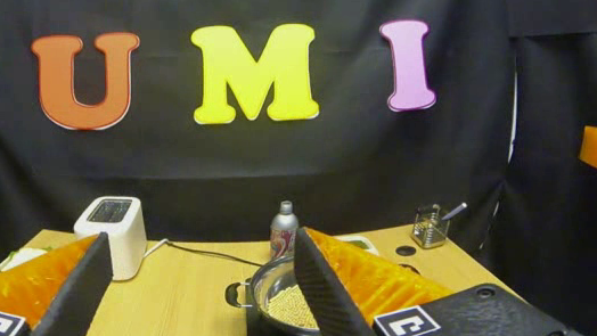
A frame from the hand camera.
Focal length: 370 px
Estimate the true distance between point x=112, y=38 and point x=512, y=155. (in centimeters) Roughly is fine. Reply in plain English.
The distance of point x=112, y=38 from point x=512, y=155 is about 125 cm.
Depth estimate for point x=512, y=155, please. (in centimeters) Roughly is fine. Reply in plain English.
Point x=512, y=155 has a depth from the camera of 104 cm.
Measure how far point x=329, y=224 and point x=98, y=62 are from each other. (in centimeters) Roughly is fine. Reply in plain English.
The distance separating point x=329, y=224 and point x=98, y=62 is roughly 82 cm.
Please compare point x=517, y=113 and point x=98, y=62 and say which is nearer to the camera. Reply in plain English.
Point x=517, y=113 and point x=98, y=62 differ in depth, and the closer of them is point x=98, y=62.
the depth at point x=112, y=38? (in centimeters) Roughly is fine. Reply in plain English.
In this image, the depth of point x=112, y=38 is roughly 78 cm.
What distance separates point x=99, y=82 from the camera? (in centimeters) Roughly is fine. Reply in plain English.
Judging by eye, point x=99, y=82 is 81 cm from the camera.
I'd like the distance from the camera to point x=329, y=224. (in centimeters) Roughly is fine. Reply in plain English.
The image puts point x=329, y=224 at a depth of 105 cm.
